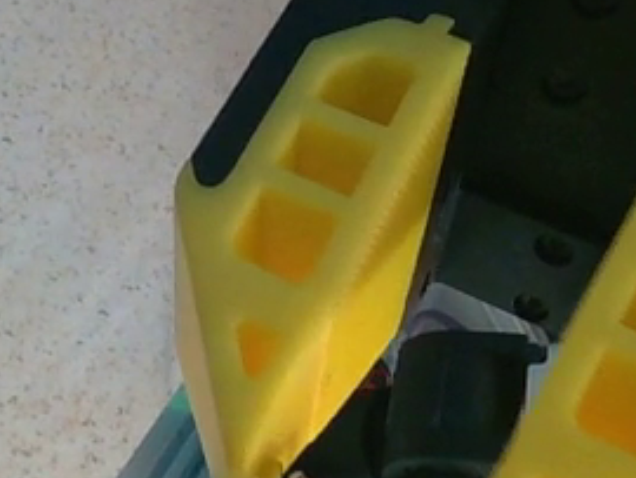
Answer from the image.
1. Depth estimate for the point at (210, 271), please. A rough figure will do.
That's 4 in.
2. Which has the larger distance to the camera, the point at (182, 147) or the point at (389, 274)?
I'd go with the point at (182, 147).
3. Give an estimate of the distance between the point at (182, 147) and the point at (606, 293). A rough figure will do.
They're about 17 in apart.
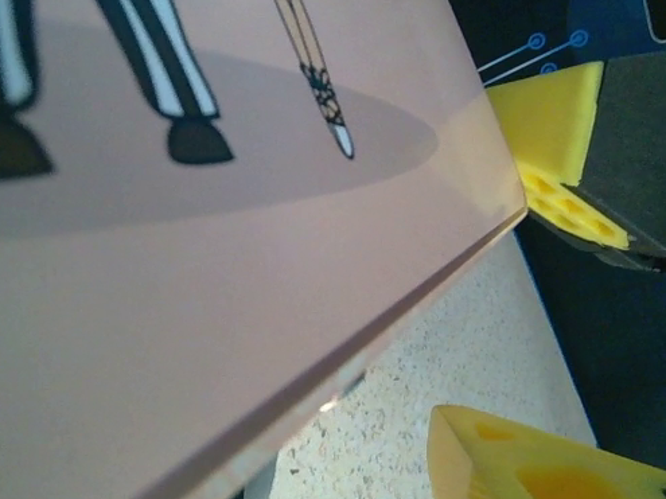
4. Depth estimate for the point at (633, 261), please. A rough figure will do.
That's 7 in.
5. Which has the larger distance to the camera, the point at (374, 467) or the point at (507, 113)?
I'd go with the point at (374, 467).
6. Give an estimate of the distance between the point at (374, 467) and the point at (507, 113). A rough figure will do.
They're about 5 in apart.
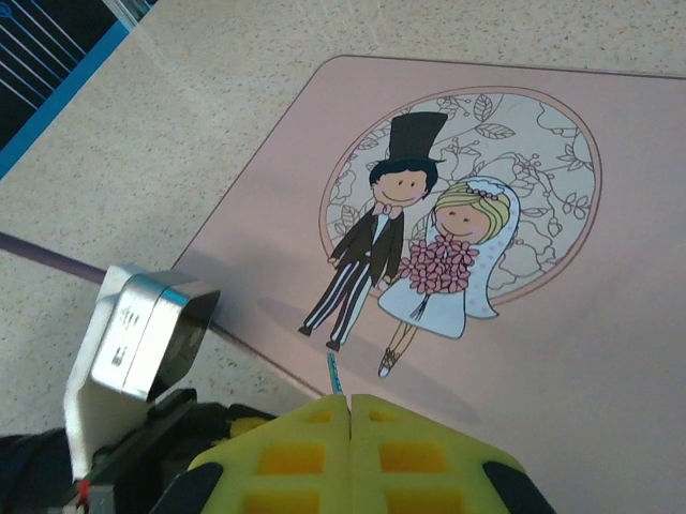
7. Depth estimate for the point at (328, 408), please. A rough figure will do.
That's 3 in.
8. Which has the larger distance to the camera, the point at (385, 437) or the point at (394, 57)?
I'd go with the point at (394, 57).
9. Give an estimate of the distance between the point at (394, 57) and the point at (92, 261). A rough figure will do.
They're about 13 in apart.
